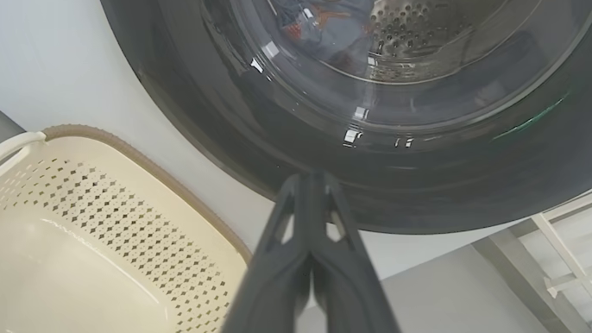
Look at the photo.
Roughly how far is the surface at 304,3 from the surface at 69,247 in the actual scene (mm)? 391mm
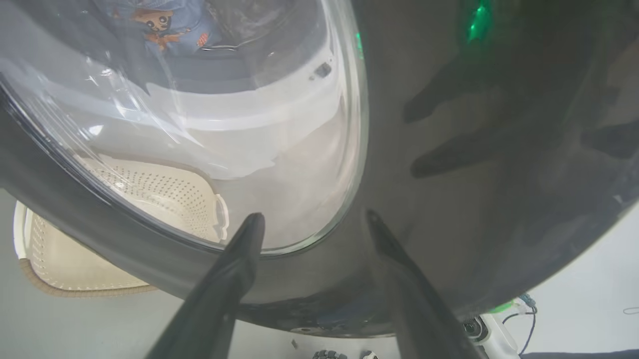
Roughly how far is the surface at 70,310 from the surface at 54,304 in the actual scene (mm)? 28mm
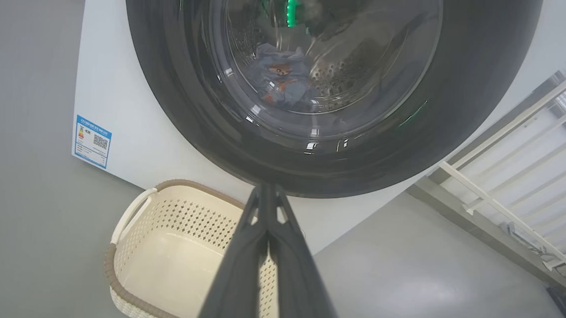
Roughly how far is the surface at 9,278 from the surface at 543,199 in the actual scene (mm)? 2462mm
